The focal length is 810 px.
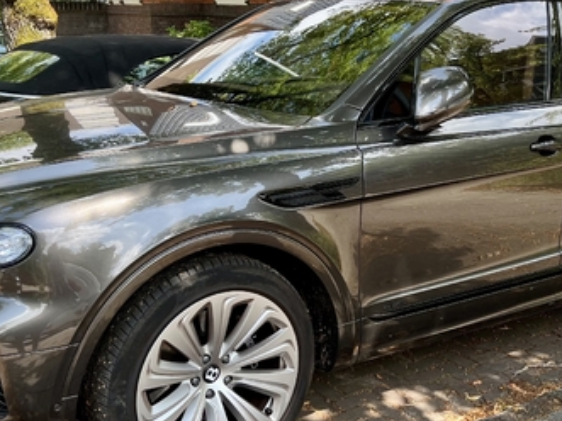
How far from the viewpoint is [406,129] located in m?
3.18

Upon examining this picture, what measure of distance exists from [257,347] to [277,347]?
0.27 feet

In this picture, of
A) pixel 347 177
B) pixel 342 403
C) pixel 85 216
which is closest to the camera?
pixel 85 216

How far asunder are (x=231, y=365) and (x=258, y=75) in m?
1.40

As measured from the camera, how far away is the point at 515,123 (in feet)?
11.5

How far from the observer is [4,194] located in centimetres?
259

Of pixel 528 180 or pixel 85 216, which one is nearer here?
pixel 85 216

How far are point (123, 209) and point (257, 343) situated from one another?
28.2 inches

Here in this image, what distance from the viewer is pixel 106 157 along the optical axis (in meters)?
2.82

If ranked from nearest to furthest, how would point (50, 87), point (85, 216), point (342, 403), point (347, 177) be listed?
1. point (85, 216)
2. point (347, 177)
3. point (342, 403)
4. point (50, 87)

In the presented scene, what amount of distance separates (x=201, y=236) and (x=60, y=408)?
0.70m

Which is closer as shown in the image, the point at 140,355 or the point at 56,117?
the point at 140,355

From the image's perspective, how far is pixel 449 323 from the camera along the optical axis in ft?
11.3

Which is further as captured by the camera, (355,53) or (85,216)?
(355,53)

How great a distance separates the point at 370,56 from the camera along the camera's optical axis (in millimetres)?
3335

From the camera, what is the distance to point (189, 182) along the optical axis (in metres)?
2.75

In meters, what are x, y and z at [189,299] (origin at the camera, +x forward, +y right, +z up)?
(2.70, -0.30, -0.29)

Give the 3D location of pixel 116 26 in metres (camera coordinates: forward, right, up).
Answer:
(20.28, -4.09, 4.58)

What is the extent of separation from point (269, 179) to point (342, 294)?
551 millimetres

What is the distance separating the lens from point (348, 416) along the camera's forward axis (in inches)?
137

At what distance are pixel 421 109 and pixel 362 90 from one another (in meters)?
0.26

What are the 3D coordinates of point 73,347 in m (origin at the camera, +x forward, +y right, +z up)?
(2.56, -0.64, -0.43)

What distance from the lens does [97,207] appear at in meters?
2.58
